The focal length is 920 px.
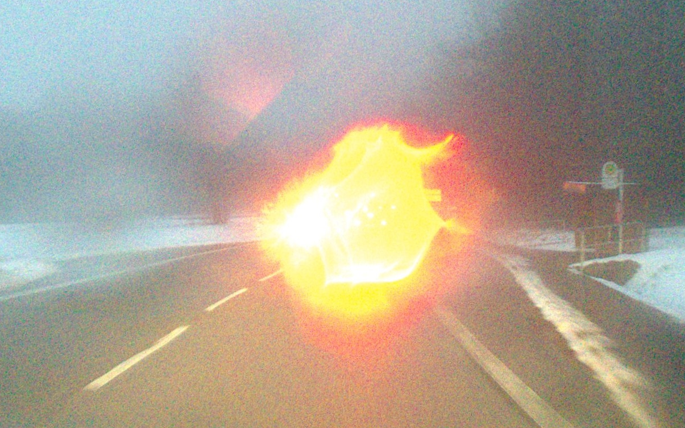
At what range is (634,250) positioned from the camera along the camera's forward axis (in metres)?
31.3

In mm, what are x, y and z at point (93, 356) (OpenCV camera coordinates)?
(-2528, 1373, 9253)

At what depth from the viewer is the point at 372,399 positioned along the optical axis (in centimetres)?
771

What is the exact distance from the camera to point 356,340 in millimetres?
11173

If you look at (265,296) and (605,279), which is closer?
(265,296)

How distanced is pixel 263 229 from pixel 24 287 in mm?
37393

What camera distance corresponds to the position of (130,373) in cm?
836

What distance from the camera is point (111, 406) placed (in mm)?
6936

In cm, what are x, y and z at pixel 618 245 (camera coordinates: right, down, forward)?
(933, 102, 3122)

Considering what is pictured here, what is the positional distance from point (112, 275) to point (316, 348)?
38.0ft

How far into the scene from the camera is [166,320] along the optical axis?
12.4 m

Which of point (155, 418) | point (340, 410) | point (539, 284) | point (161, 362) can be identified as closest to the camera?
point (155, 418)

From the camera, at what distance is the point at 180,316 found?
12746 millimetres

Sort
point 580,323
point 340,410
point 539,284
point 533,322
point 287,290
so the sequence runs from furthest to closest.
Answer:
point 539,284 → point 287,290 → point 533,322 → point 580,323 → point 340,410

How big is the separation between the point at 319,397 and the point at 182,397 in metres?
1.12

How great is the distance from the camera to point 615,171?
3013 cm

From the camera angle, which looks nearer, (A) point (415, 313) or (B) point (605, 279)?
(A) point (415, 313)

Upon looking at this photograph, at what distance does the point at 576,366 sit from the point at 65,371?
17.2ft

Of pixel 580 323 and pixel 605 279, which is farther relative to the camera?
pixel 605 279

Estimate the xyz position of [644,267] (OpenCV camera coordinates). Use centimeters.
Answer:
(859, 147, 2628)

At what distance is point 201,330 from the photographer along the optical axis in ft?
37.7

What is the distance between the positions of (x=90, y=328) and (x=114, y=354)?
234 centimetres

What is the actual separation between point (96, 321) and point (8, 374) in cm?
383
